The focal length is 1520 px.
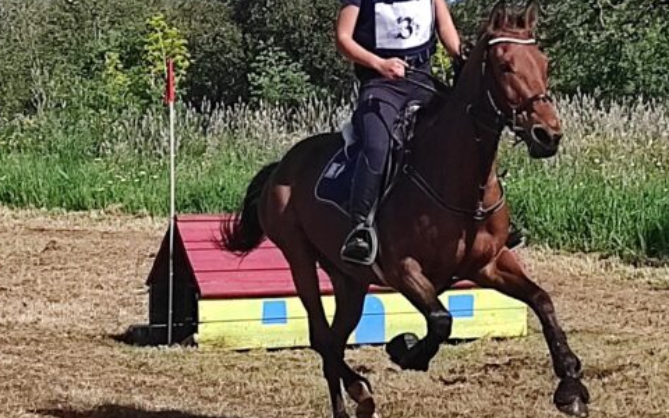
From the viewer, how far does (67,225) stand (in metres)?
18.4

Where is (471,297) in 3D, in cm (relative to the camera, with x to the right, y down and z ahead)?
(92, 60, 1041)

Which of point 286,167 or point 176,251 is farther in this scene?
point 176,251

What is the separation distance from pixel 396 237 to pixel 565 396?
1012mm

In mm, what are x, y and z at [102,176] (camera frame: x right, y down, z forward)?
(-3116, -441, 20240)

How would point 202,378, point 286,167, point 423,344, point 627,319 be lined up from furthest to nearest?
point 627,319
point 202,378
point 286,167
point 423,344

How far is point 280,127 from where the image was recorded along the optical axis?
21442 millimetres

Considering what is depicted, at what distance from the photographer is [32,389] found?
8.90 meters

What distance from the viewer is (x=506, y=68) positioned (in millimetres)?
6379

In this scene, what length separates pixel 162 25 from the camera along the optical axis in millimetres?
26559

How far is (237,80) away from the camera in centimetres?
3173

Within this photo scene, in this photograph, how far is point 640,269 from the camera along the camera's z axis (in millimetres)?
13822

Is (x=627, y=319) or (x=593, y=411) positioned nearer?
(x=593, y=411)

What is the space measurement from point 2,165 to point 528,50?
16143 mm

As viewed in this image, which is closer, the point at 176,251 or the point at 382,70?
the point at 382,70

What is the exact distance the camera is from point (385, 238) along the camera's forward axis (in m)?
6.94

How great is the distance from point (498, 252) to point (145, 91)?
18671 millimetres

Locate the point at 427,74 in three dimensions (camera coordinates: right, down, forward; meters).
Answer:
(0.43, -0.63, 7.17)

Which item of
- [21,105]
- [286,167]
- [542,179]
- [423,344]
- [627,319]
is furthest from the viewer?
[21,105]

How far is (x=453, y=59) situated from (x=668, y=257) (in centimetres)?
759

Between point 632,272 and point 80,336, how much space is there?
523 cm

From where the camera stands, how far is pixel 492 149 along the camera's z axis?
22.0 feet

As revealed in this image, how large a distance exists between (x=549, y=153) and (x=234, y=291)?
4.19 m
